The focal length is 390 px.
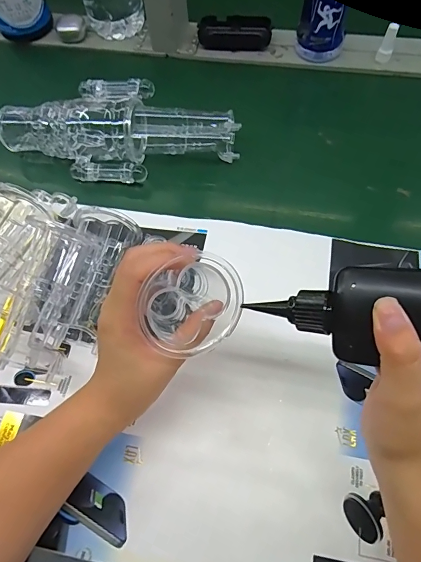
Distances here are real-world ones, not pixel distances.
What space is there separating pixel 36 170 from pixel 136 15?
30.9 centimetres

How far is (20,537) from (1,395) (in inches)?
5.07

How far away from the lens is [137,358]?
0.265m

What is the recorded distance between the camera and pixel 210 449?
33.8cm

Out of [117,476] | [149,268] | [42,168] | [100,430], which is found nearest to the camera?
[149,268]

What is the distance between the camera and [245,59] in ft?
1.941

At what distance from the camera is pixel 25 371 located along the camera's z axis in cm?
38.1

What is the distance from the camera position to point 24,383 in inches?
14.98

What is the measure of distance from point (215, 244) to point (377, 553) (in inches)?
12.31

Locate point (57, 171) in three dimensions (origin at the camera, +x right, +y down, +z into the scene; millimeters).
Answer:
(-214, -154, 542)

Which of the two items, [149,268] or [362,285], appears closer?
[362,285]

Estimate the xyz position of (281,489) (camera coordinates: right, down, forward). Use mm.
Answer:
(60, 175, 326)

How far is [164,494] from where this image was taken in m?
0.329

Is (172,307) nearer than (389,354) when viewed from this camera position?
No

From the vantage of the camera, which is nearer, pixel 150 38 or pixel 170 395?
pixel 170 395

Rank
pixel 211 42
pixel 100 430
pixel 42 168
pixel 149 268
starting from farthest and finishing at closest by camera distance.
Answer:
pixel 211 42 > pixel 42 168 > pixel 100 430 > pixel 149 268

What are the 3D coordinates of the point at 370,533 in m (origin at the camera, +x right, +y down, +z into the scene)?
(0.130, 0.204, 0.314)

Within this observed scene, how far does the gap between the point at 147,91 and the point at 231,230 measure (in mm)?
212

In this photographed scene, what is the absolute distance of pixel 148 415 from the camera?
35.6 centimetres

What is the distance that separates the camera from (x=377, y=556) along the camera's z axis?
0.303 m

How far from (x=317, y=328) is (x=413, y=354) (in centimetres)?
5.4

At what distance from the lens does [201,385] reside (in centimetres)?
35.6

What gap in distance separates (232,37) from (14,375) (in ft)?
1.831
